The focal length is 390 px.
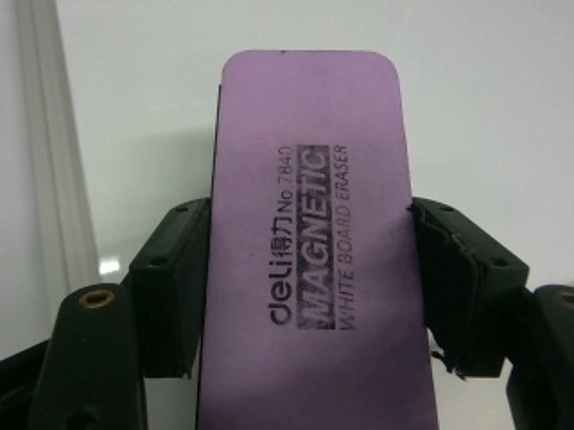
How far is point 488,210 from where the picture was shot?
0.566ft

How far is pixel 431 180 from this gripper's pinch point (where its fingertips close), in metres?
0.09

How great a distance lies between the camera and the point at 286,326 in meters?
0.08

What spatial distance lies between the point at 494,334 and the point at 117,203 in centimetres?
13.0

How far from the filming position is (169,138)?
164 millimetres

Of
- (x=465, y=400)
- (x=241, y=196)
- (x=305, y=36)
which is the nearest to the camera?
(x=241, y=196)

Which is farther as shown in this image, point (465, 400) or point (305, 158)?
point (465, 400)

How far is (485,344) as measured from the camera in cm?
7.0

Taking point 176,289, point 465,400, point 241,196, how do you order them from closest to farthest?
point 176,289, point 241,196, point 465,400

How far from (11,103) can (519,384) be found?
200 mm

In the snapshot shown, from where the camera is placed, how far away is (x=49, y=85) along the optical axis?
0.543 feet

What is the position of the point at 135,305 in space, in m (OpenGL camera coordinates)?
(-0.026, -0.016, -0.066)

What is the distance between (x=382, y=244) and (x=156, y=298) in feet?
0.16

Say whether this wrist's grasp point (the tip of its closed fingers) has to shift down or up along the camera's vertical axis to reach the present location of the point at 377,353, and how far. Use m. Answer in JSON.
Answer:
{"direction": "down", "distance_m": 0.020}

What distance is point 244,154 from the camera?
0.09 m

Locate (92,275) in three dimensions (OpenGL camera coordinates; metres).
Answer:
(-0.067, -0.021, -0.132)

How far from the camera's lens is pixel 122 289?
63 mm

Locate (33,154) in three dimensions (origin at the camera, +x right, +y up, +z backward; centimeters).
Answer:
(-10.2, 2.4, -15.1)

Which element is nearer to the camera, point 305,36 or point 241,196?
point 241,196

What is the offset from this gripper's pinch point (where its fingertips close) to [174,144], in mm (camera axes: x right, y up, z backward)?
(-53, 38, -49)

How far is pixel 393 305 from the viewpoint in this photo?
0.08m

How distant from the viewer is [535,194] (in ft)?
0.59

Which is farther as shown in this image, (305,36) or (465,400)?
(305,36)

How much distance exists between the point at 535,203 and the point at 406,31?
115 millimetres

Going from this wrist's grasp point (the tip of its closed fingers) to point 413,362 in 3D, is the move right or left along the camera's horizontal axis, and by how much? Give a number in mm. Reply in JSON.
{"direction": "right", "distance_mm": 20}

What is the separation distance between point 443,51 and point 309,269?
0.614 ft
